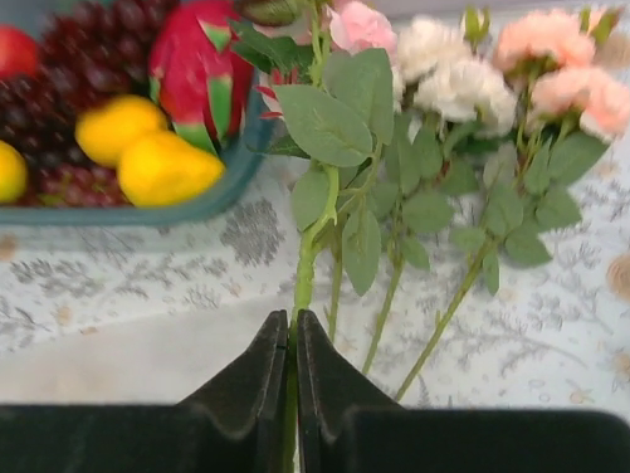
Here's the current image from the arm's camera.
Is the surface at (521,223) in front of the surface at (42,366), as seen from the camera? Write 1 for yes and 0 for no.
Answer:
1
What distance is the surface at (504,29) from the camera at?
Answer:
16.3 inches.
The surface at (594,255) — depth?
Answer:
15.5 inches.
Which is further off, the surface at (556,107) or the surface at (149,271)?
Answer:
The surface at (149,271).
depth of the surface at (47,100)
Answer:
16.5 inches.
